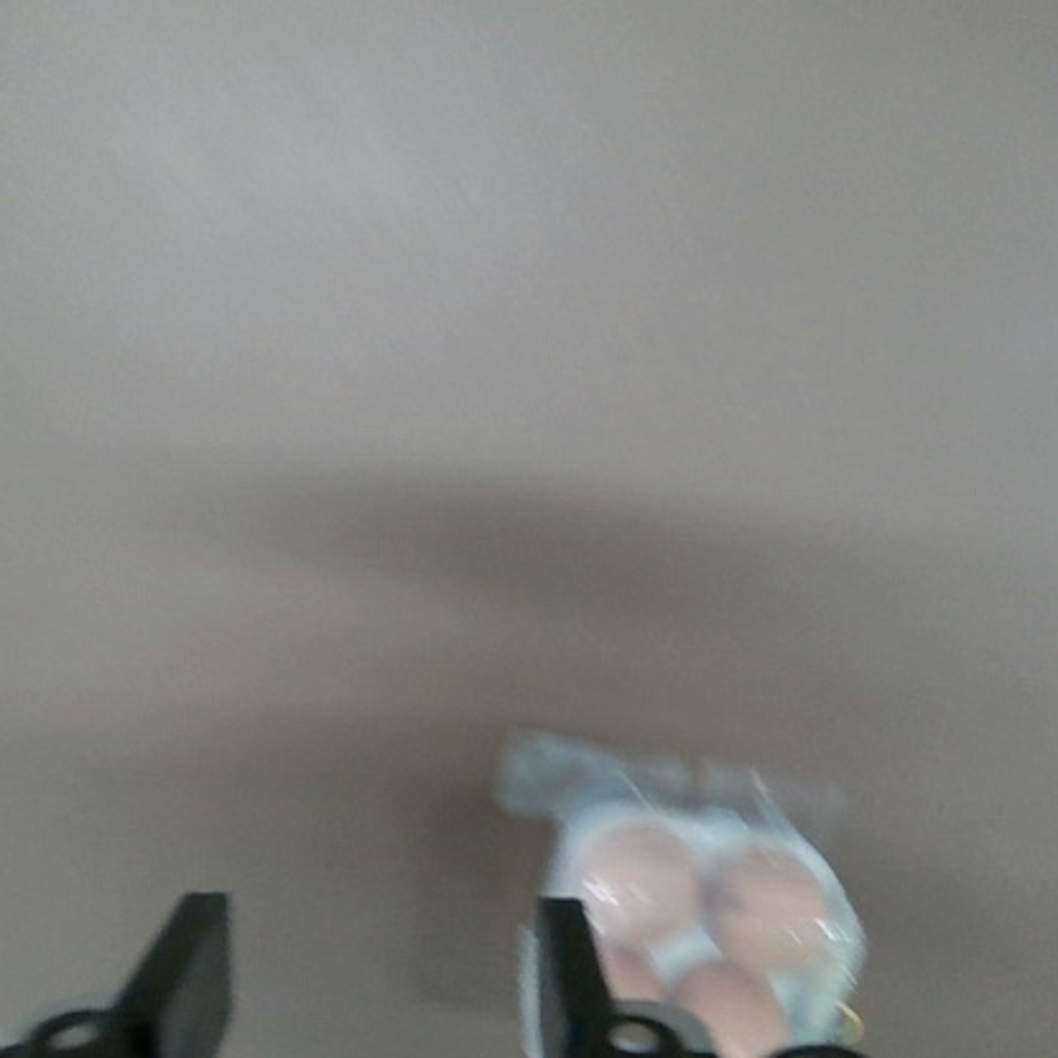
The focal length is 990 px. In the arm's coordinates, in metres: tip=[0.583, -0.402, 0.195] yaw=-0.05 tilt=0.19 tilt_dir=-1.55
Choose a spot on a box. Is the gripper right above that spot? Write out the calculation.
Box: pixel (720, 901)
Spot straight below the gripper: (406, 590)
Gap right in the image ≈ 0.106 m
Gap up in the image ≈ -0.102 m
Image right, in the arm's axes = (cos(yaw), sin(yaw)) = (cos(-0.05), sin(-0.05)) = (0.999, -0.050)
Image up, in the arm's axes = (-sin(yaw), cos(yaw)) = (0.050, 0.999)
Move = gap right × image right + gap up × image up = 0.106 × (0.999, -0.050) + (-0.102) × (0.050, 0.999) = (0.101, -0.107) m
Goal = tip + move = (0.583, -0.402) + (0.101, -0.107) = (0.684, -0.509) m
Length of the move = √(0.101² + (-0.107)²) = 0.147 m
Lined up (within 0.02 m)? 0.147 ≥ 0.02, so no
